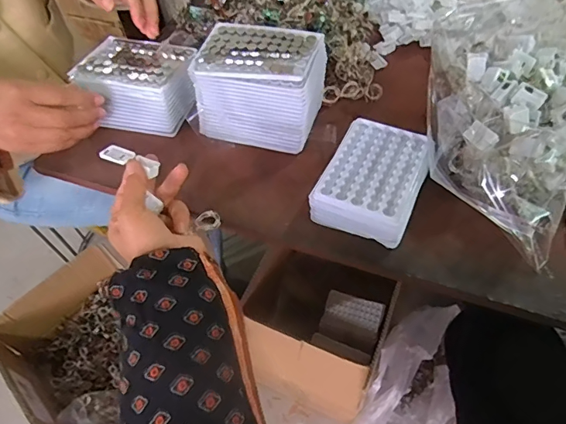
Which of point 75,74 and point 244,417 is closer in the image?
point 244,417

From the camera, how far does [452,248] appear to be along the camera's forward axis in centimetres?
42.1

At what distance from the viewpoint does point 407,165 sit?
44.8cm

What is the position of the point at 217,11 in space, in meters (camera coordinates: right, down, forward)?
(-0.096, -0.293, 0.636)

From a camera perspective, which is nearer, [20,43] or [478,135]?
[478,135]

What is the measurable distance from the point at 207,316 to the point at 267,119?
24.3 cm

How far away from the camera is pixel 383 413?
0.84m

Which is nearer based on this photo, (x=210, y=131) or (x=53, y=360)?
(x=210, y=131)

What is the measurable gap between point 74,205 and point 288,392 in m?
0.63

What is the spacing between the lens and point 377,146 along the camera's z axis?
1.525 ft

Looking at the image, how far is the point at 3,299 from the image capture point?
1.24 meters

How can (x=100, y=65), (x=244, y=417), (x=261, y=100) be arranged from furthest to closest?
(x=100, y=65), (x=261, y=100), (x=244, y=417)

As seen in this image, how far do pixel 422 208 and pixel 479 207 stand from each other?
6.5 cm

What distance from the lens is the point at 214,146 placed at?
528mm

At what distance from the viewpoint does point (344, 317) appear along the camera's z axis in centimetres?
97.9

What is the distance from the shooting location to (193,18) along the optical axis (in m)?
0.67

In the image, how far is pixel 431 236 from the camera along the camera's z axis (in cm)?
43.0

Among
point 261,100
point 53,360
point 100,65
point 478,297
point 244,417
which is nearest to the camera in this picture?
point 244,417

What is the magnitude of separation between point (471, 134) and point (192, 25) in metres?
0.47

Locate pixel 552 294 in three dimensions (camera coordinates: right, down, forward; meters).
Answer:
(0.237, 0.072, 0.383)

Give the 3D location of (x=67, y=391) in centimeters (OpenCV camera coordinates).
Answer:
(-45.9, 38.2, 93.0)

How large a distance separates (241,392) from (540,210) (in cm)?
31.5

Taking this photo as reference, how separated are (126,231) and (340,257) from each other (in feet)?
0.67
